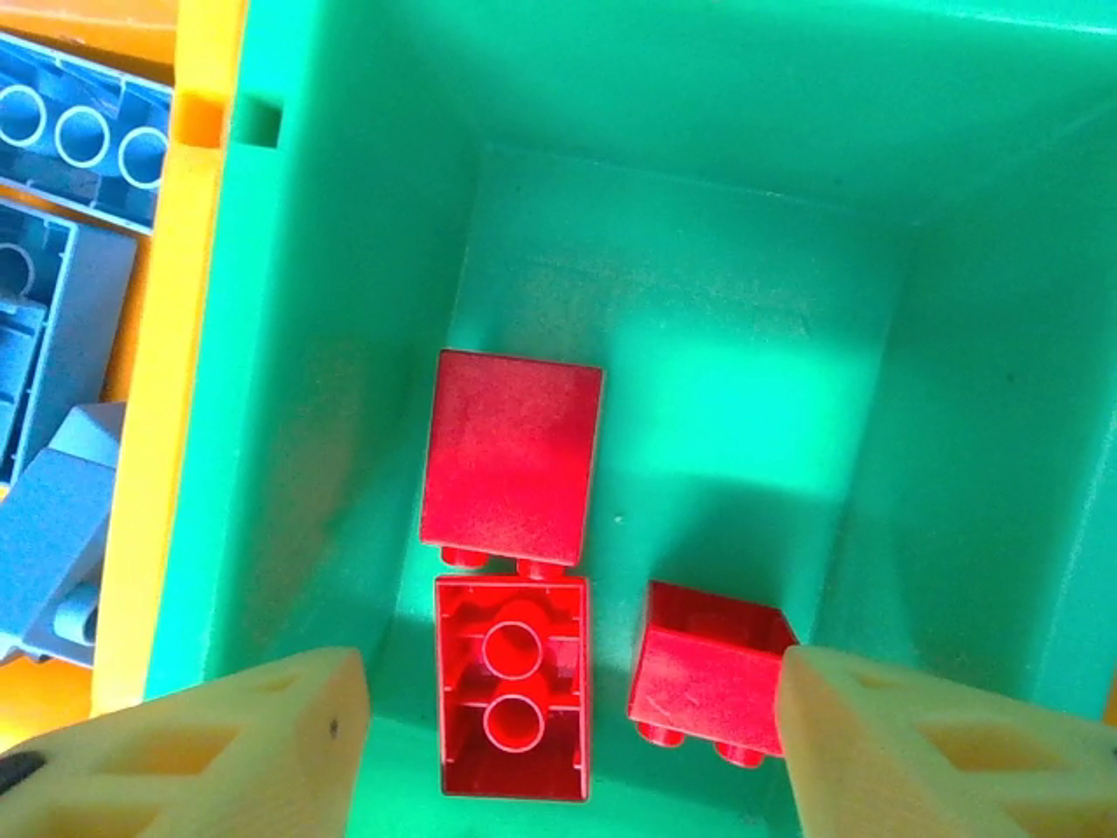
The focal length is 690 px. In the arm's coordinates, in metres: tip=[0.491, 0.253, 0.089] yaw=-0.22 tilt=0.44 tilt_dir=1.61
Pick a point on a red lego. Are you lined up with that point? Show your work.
Red lego: pixel (711, 653)
Spot straight below the gripper: (605, 563)
Offset right in the image ≈ 0.022 m
Offset up in the image ≈ -0.010 m
Image right, in the arm's axes = (cos(yaw), sin(yaw)) = (cos(-0.22), sin(-0.22)) = (0.976, -0.218)
Image up, in the arm's axes = (-sin(yaw), cos(yaw)) = (0.218, 0.976)
Move = offset right × image right + offset up × image up = 0.022 × (0.976, -0.218) + (-0.010) × (0.218, 0.976) = (0.019, -0.015) m
Target = tip + move = (0.491, 0.253) + (0.019, -0.015) = (0.510, 0.238) m
Distance to move = √(0.019² + (-0.015)²) = 0.024 m
Lined up (within 0.02 m)? 0.024 ≥ 0.02, so no
